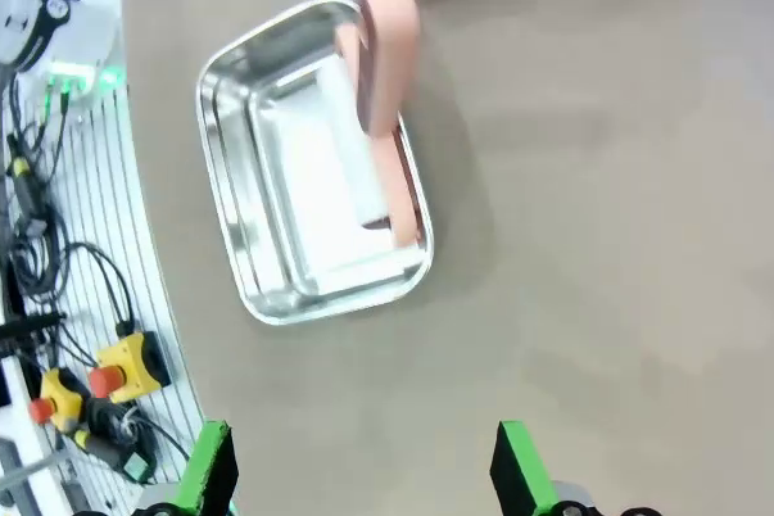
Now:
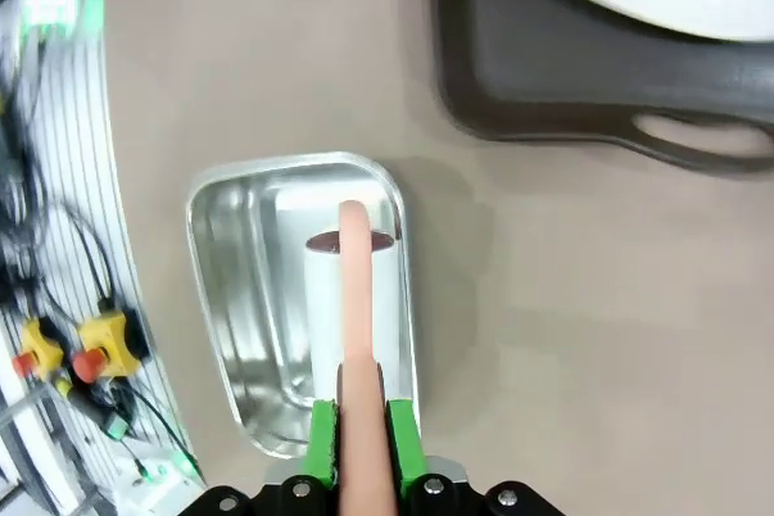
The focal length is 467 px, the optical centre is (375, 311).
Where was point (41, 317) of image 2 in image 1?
[61, 368]
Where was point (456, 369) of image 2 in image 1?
[457, 201]
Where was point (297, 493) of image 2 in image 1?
on the gripper
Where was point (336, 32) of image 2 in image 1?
out of view
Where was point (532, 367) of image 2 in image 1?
[529, 176]
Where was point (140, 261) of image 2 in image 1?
[153, 206]
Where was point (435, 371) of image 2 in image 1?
[438, 211]
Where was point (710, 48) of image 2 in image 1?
out of view
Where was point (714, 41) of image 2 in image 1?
out of view
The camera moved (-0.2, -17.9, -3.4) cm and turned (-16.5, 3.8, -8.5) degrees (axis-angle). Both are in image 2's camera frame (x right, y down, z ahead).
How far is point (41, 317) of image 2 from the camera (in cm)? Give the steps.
In image 1: (61, 368)
Lens distortion: too large to triangulate
Depth: about 64.9 cm
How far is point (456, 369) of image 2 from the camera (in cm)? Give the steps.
In image 1: (457, 201)
Lens distortion: small
With the camera's turn undone = (457, 201) rotated by (16.5, -3.8, 8.5) degrees = (460, 60)
Shift in y = 60 - 369 = -309 px
Pixels from centre = 60 - 311 = -251 px
Depth = (focal length * move down - pixels from centre * move ahead) / shift = (467 * (-17.9) - (-251) * (-3.4)) / (-309) = (-8359.3 - 853.4) / (-309) = -9212.7 / (-309) = 29.8 cm
